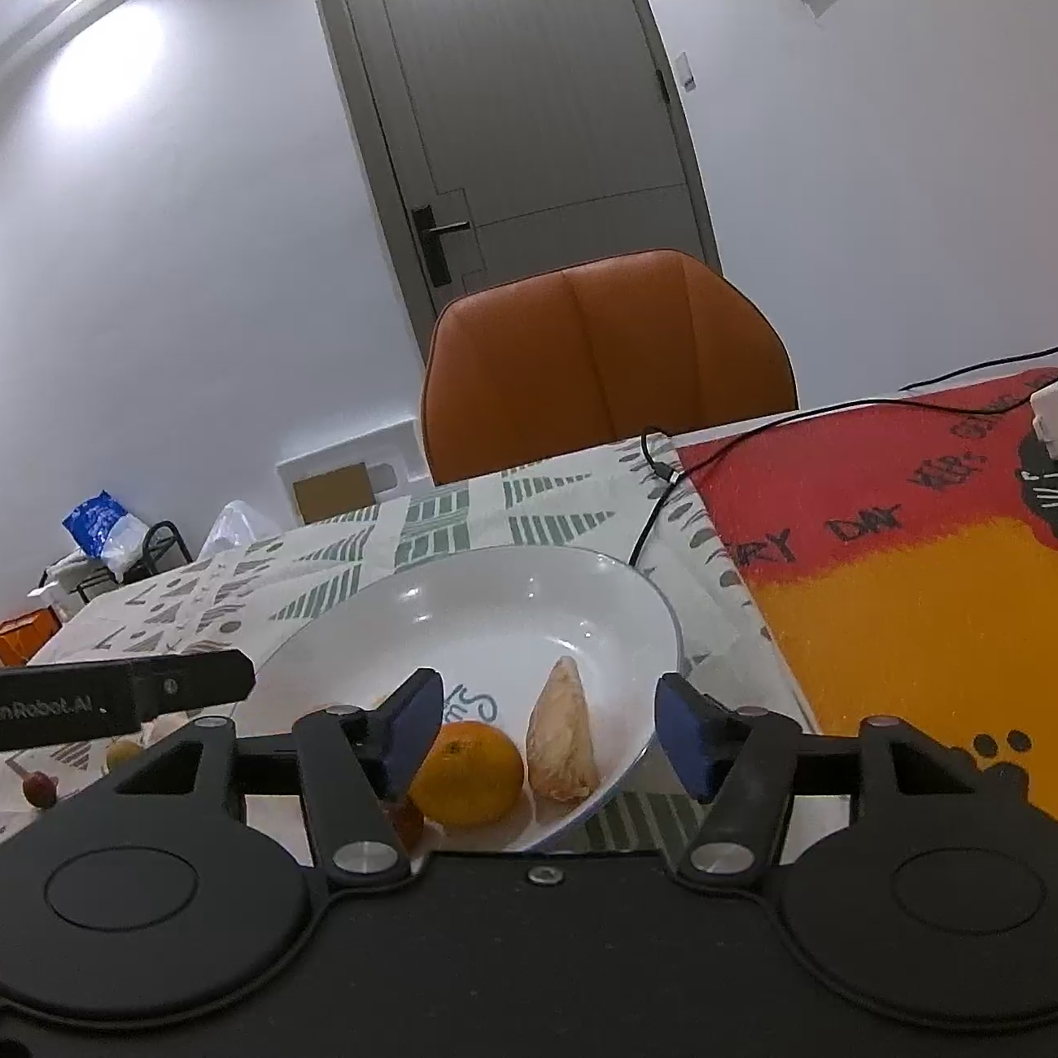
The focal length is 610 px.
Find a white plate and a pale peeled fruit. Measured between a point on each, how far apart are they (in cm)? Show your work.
White plate: at (489, 618), depth ~ 31.7 cm
Pale peeled fruit: at (561, 762), depth ~ 19.5 cm
Gap across the image ~ 4.8 cm
Depth gap = 31.7 - 19.5 = 12.2 cm
Total distance = sqrt(gap across the image**2 + depth gap**2) = sqrt(4.8**2 + 12.2**2) = 13.1 cm
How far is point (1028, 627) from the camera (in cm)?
22.1
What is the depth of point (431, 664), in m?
0.310
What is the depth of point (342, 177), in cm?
141.8
